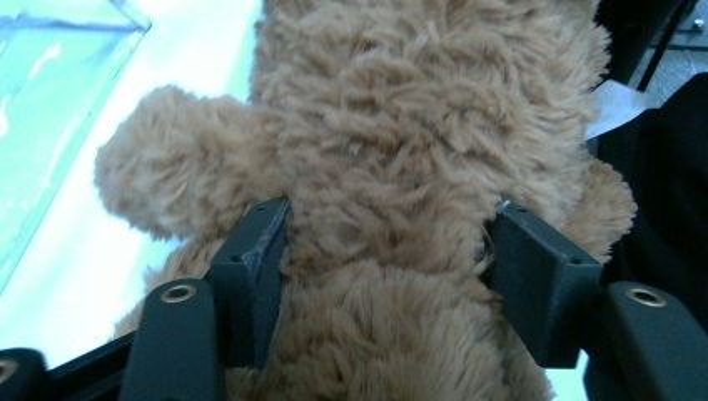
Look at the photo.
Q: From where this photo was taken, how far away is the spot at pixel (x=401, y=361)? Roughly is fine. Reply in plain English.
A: 80 mm.
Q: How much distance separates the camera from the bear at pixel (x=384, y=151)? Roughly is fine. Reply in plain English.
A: The depth is 100 mm.
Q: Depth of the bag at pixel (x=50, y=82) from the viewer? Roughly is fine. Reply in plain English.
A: 259 mm or so.
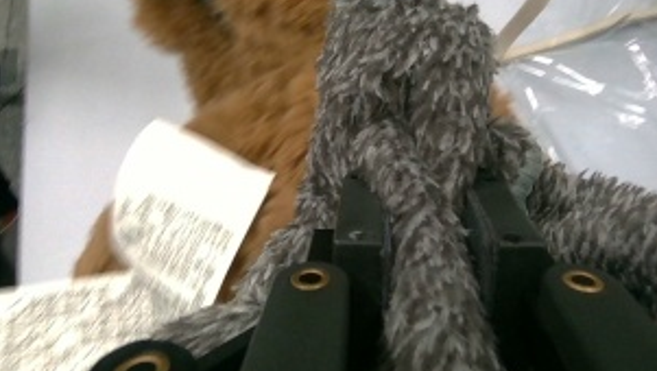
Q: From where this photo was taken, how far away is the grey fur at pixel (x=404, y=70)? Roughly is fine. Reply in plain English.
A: 98 mm.
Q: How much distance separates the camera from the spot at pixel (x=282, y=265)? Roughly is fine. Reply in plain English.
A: The depth is 97 mm.
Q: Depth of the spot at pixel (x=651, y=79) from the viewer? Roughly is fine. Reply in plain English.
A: 291 mm or so.
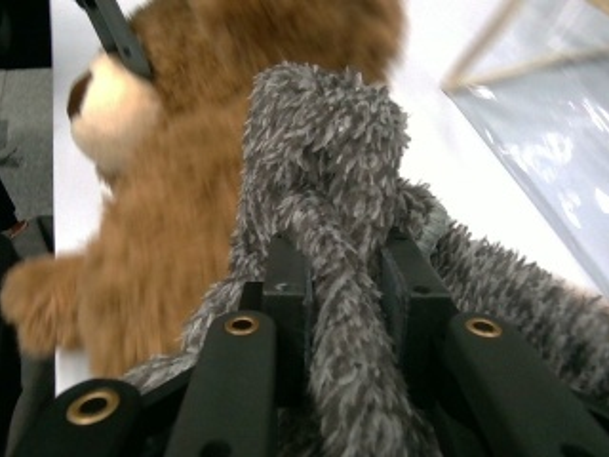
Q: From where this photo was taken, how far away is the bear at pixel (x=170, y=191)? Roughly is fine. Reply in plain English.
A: 146 mm.
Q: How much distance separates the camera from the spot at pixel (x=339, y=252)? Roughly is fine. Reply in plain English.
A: The depth is 85 mm.
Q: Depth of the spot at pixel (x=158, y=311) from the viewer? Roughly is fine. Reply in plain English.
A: 127 mm or so.
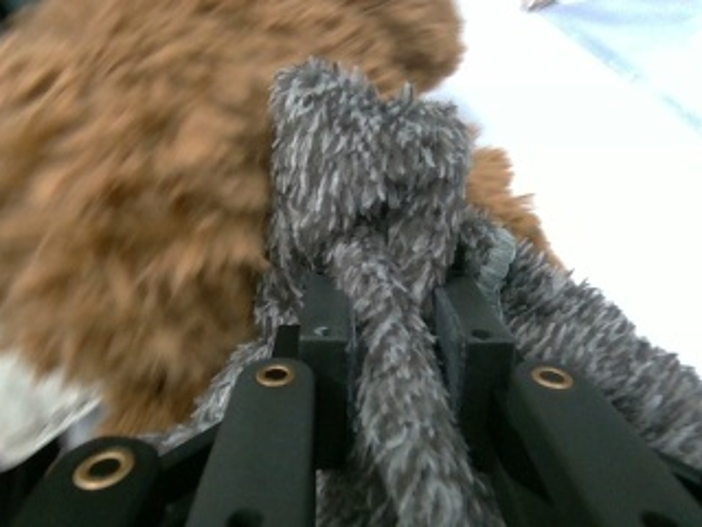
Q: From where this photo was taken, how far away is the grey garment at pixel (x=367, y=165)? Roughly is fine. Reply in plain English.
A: 95 mm.
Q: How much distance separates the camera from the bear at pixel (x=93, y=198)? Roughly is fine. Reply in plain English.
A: The depth is 94 mm.
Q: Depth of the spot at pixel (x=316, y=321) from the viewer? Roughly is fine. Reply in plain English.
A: 80 mm or so.
